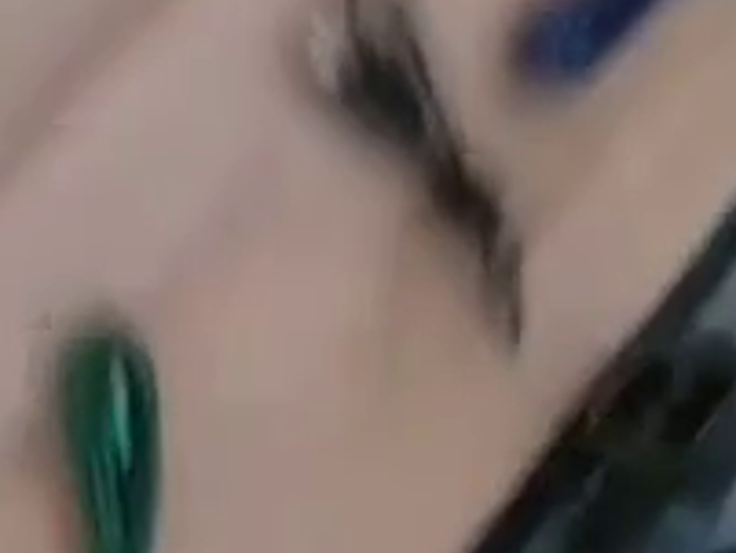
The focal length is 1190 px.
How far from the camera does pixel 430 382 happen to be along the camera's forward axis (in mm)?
388

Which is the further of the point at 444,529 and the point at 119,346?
the point at 444,529

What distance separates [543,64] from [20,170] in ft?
0.59

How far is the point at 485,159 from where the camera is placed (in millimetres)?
395

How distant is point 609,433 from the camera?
411 millimetres

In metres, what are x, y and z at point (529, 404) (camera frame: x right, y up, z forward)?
(0.054, -0.045, 0.416)

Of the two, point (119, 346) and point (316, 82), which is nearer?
point (119, 346)

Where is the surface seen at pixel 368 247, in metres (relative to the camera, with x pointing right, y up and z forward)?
(-0.001, 0.008, 0.369)

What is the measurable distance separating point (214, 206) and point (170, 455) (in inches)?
2.81

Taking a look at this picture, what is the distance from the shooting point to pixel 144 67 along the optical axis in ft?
1.05

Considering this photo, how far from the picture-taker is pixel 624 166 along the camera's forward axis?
43.5 cm

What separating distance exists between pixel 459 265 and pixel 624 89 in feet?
0.30

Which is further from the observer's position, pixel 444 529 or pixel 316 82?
pixel 444 529

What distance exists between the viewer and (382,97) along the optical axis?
36.7cm

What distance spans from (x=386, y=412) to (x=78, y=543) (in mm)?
110

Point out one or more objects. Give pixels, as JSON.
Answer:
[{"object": "green cable", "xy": [108, 459]}]

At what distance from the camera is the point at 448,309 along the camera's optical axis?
390 mm

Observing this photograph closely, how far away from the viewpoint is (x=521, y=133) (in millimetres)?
404
